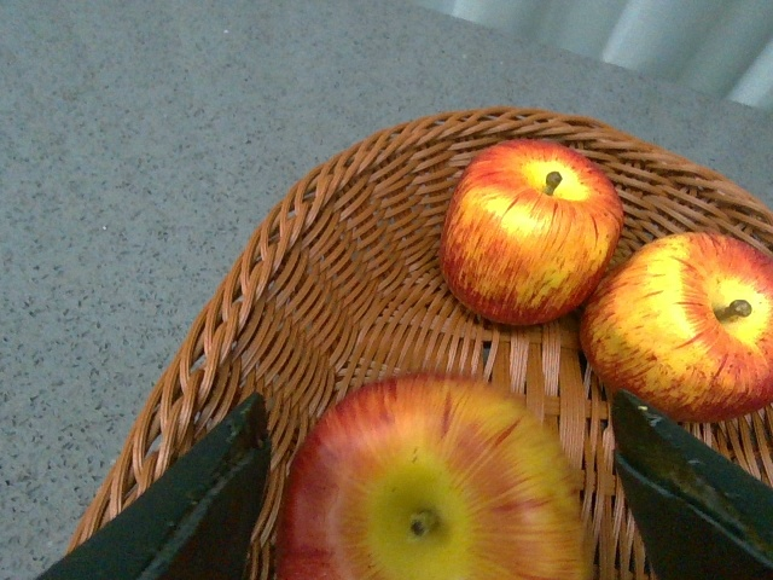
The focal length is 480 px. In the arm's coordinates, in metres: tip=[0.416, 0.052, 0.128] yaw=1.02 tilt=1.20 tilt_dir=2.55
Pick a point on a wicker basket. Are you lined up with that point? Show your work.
Wicker basket: at (333, 301)
Spot straight below the gripper: (424, 406)
Offset right in the picture ≈ -0.023 m
Offset up in the picture ≈ 0.077 m
Picture right, in the arm's axes = (cos(yaw), sin(yaw)) = (cos(1.02), sin(1.02)) = (0.523, 0.852)
Picture up, in the arm's axes = (-sin(yaw), cos(yaw)) = (-0.852, 0.523)
Move = offset right × picture right + offset up × picture up = -0.023 × (0.523, 0.852) + 0.077 × (-0.852, 0.523) = (-0.078, 0.021) m
New position = tip + move = (0.416, 0.052) + (-0.078, 0.021) = (0.338, 0.073) m
Length of the move = √((-0.078)² + 0.021²) = 0.081 m
Lined up (within 0.02 m)? 0.081 ≥ 0.02, so no
